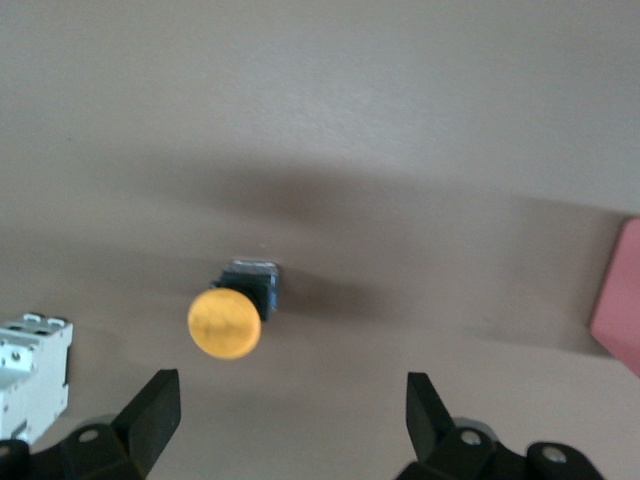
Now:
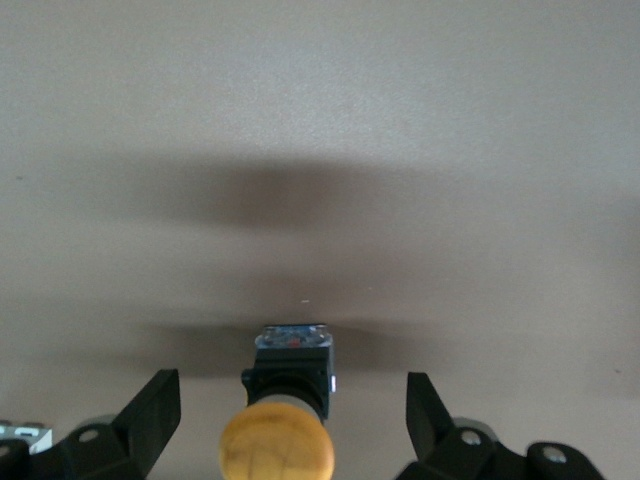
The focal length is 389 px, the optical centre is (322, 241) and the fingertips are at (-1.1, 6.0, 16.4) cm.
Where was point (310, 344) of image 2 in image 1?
[261, 273]
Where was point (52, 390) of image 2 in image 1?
[75, 295]
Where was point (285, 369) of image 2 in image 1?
[239, 281]
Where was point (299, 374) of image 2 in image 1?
[249, 285]
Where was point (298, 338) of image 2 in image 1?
[253, 269]
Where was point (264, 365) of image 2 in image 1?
[226, 279]
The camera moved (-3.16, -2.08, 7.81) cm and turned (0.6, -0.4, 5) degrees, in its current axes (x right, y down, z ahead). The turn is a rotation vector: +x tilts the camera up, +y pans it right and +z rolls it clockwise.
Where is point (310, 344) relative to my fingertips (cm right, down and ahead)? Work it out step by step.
Same point in image 1: (261, 273)
Lens distortion: small
With the camera's turn undone = (261, 273) rotated by (-0.6, 0.4, -5) degrees = (267, 282)
Disparity in y = 282 - 344 = -62 px
Pixels from centre = 282 - 241 = 41 px
Depth = (focal length * move down - pixels from centre * move ahead) / disparity = (389 * (-2.08) - 41 * 7.81) / (-62) = (-809.12 - 320.21) / (-62) = -1129.33 / (-62) = 18.2 cm
Right of the camera = (x - centre x) * depth / focal length = (310 - 322) * 18.2 / 389 = -0.6 cm
Down from the camera = (y - centre y) * depth / focal length = (344 - 241) * 18.2 / 389 = 4.8 cm
From the fingertips = (right, down, depth) - fingertips = (-0.6, 4.8, 18.2) - (-1.1, 6.0, 16.4) = (0.5, -1.2, 1.8) cm
Between the fingers? no
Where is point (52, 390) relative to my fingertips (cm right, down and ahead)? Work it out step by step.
Same point in image 1: (75, 295)
Lens distortion: small
With the camera's turn undone = (75, 295) rotated by (-0.6, 0.4, -5) degrees = (84, 320)
Disparity in y = 320 - 390 = -70 px
Pixels from centre = 320 - 241 = 79 px
Depth = (focal length * move down - pixels from centre * move ahead) / disparity = (389 * (-2.08) - 79 * 7.81) / (-70) = (-809.12 - 616.99) / (-70) = -1426.11 / (-70) = 20.4 cm
Right of the camera ~ -14.4 cm
Down from the camera ~ 7.9 cm
From the fingertips = (right, down, depth) - fingertips = (-14.4, 7.9, 20.4) - (-1.1, 6.0, 16.4) = (-13.3, 1.9, 4.0) cm
Between the fingers? no
